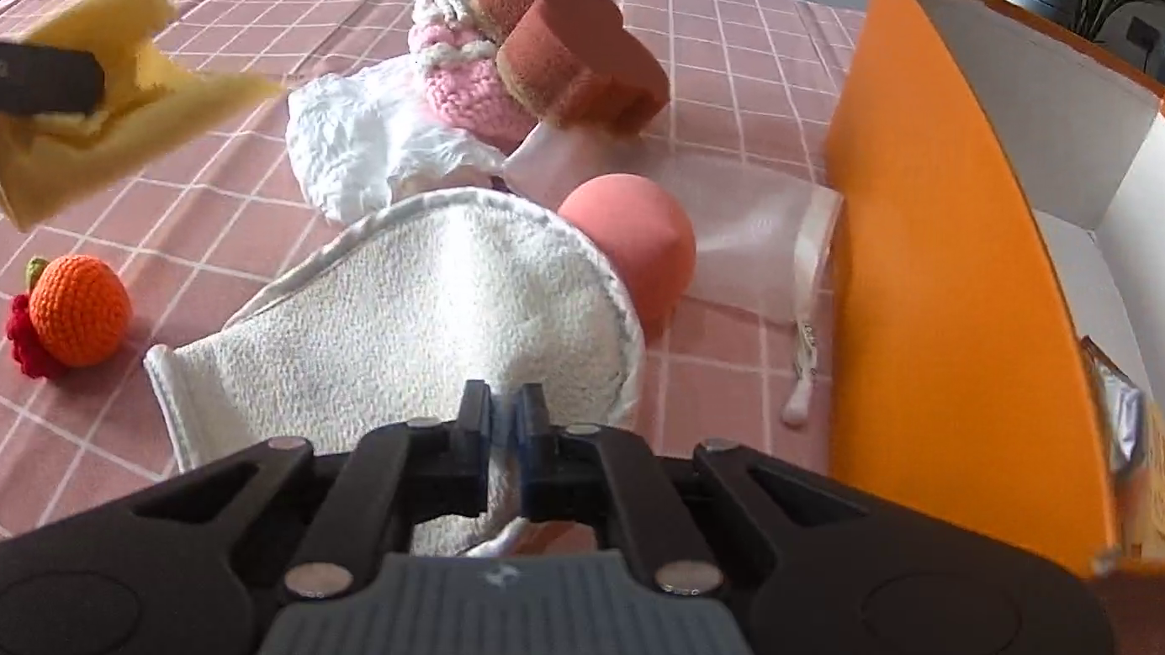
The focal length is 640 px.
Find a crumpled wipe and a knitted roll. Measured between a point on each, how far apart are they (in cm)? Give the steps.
Crumpled wipe: at (365, 145), depth ≈ 27.2 cm
Knitted roll: at (462, 82), depth ≈ 27.0 cm
Gap across the image ≈ 5.1 cm
Depth gap = 27.2 - 27.0 = 0.2 cm
Distance = sqrt(gap across the image^2 + depth gap^2) = sqrt(5.1^2 + 0.2^2) = 5.1 cm
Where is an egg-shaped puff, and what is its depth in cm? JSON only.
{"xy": [638, 242], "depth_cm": 20.2}
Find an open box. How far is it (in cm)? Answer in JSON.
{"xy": [954, 221], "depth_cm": 12.8}
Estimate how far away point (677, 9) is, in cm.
44.5
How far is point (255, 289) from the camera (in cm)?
23.9
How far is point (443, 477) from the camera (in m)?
0.087
